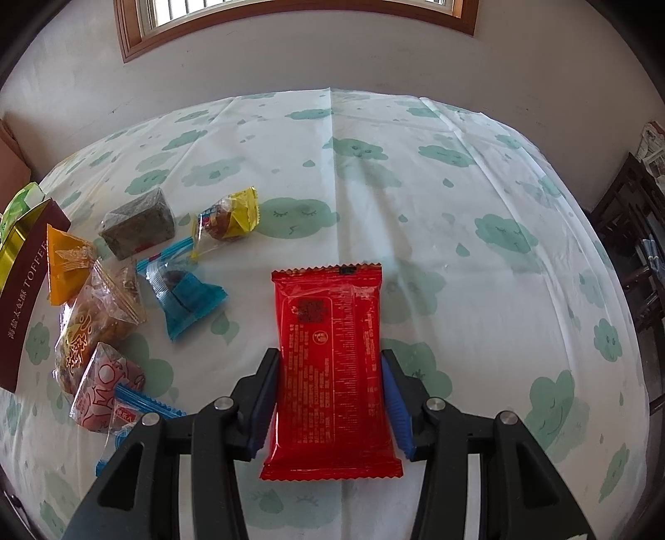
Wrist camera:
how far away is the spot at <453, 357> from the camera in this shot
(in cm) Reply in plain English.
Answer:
The photo places the spot at <453, 357> at a depth of 12.7 centimetres.
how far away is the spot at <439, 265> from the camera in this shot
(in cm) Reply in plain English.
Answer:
The photo places the spot at <439, 265> at a depth of 15.9 centimetres.
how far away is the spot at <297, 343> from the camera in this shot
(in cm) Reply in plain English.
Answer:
The photo places the spot at <297, 343> at a depth of 11.4 centimetres.
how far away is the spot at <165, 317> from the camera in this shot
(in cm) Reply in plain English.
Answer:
The photo places the spot at <165, 317> at a depth of 13.8 centimetres.
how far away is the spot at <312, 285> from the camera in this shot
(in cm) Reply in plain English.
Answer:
The photo places the spot at <312, 285> at a depth of 13.2 centimetres.
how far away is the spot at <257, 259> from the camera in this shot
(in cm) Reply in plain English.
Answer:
The photo places the spot at <257, 259> at a depth of 16.0 centimetres.
